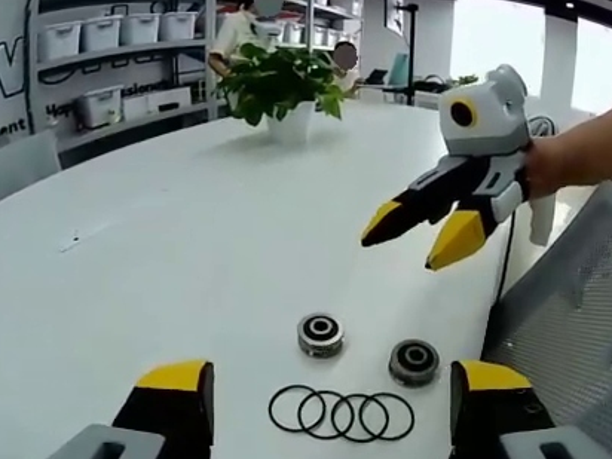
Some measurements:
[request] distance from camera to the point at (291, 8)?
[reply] 304.9 centimetres.
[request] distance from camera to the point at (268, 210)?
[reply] 52.7 centimetres.
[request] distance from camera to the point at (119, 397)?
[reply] 22.0 centimetres.
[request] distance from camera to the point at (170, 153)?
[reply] 88.4 centimetres.
